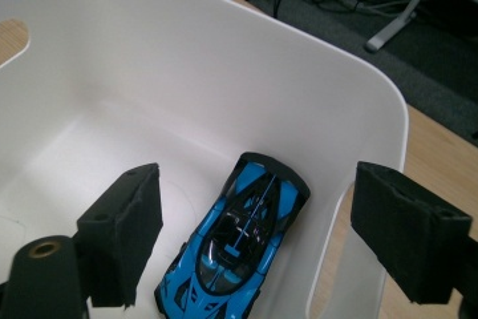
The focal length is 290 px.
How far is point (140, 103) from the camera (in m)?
0.29
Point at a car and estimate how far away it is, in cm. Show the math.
Location: (207, 289)
Opposite edges: (198, 224), (269, 267)
Size in the image = sqrt((269 - 198)^2 + (267 - 224)^2) = 83 px
Actual size ≈ 6.3 cm
Distance = focal length * actual size / size in the image = 290 * 6.3 / 83 = 22.0 cm
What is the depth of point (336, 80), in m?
0.18
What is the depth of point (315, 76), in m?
0.19
